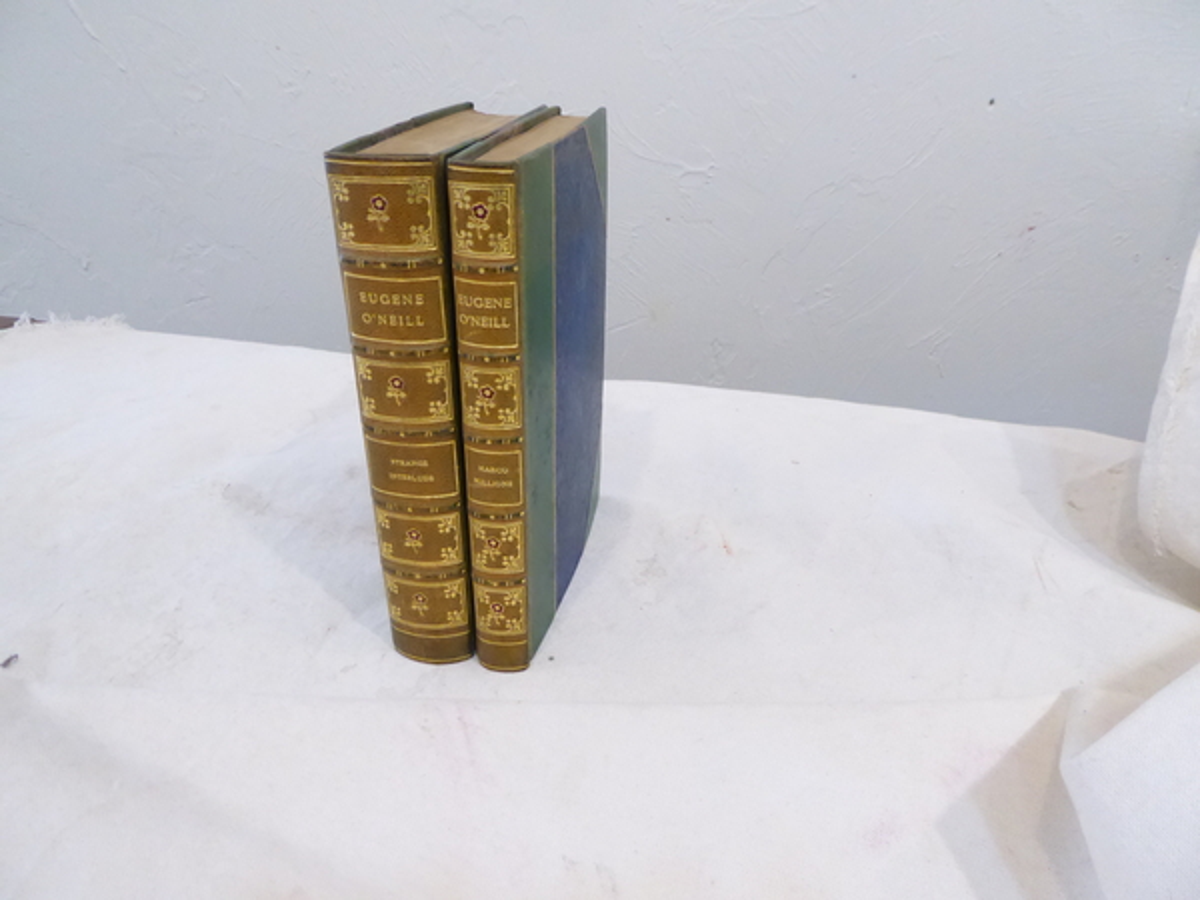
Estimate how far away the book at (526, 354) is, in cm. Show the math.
Endpoints: (526, 113), (526, 668)
Physical span ~ 24.5 cm
Span in pixels = 668 - 113 = 555 px
Focal length ~ 870 px
Distance = focal length * physical span / span in pixels = 870 * 24.5 / 555 = 38.4 cm
